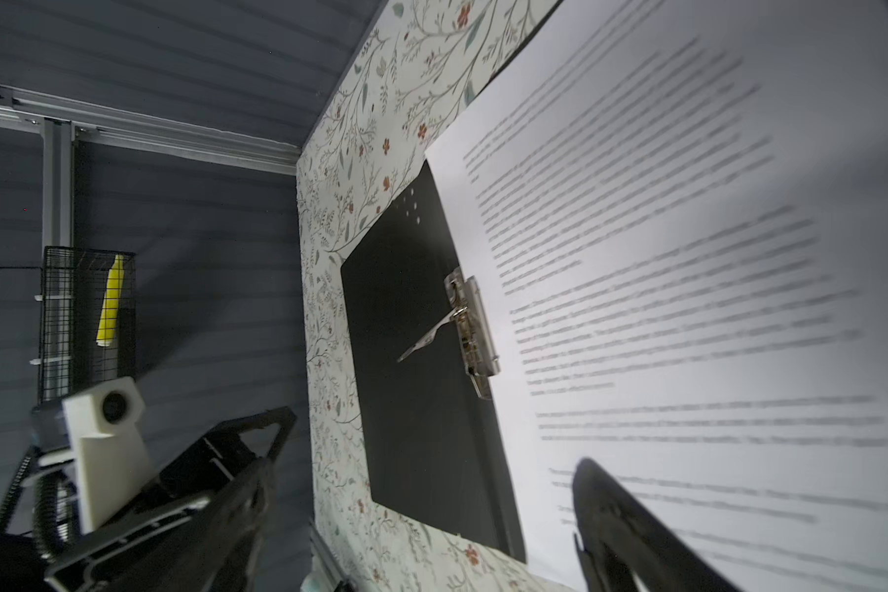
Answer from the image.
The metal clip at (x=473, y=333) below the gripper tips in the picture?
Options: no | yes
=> no
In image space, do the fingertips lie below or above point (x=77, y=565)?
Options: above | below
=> above
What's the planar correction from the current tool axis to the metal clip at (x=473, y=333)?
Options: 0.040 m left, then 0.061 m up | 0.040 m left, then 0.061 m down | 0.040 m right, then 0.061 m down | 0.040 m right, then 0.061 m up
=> 0.040 m right, then 0.061 m down
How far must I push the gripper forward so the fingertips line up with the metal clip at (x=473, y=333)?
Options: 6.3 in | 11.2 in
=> 6.3 in
